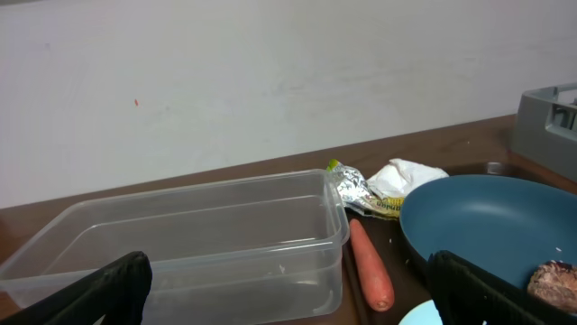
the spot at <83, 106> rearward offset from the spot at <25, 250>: 0.27 m
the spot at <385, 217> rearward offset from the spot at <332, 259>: 0.15 m
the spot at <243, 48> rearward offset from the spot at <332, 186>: 0.23 m
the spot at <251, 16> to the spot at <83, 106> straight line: 0.36 m
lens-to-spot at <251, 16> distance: 0.52 m
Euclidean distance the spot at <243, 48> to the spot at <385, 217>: 0.38 m
